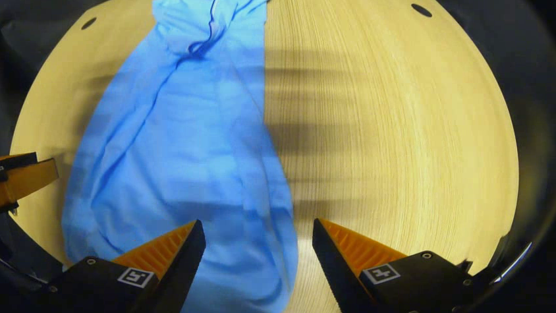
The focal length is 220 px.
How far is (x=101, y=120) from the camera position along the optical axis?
18.7 centimetres

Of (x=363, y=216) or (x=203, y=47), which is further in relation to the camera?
(x=203, y=47)

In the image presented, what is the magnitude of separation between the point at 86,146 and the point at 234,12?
30.1 cm

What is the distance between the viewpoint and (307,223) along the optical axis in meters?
0.182

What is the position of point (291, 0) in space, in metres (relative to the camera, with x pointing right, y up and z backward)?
(0.034, 0.297, -0.265)

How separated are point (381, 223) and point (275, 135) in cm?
14.7

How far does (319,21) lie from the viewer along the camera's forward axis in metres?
0.249

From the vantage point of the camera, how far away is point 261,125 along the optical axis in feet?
0.657

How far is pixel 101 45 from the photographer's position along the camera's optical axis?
0.794 ft

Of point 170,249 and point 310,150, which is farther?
point 310,150

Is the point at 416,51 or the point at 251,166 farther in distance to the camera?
the point at 416,51

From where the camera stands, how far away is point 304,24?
24.6 centimetres

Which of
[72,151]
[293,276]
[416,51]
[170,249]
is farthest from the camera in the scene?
[416,51]

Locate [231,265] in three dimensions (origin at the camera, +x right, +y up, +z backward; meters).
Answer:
(-0.038, -0.113, -0.164)

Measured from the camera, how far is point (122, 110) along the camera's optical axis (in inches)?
7.48

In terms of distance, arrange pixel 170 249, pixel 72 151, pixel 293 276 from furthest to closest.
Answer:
pixel 72 151 > pixel 293 276 > pixel 170 249

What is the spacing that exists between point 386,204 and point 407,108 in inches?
5.12

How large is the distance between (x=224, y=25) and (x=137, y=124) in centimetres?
19.1

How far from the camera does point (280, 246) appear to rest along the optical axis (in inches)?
6.64

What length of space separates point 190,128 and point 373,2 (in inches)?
16.58

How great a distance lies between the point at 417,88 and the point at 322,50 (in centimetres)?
14.1

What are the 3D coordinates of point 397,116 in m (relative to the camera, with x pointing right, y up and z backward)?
(0.139, 0.047, -0.212)

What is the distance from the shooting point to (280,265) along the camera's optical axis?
0.164 meters
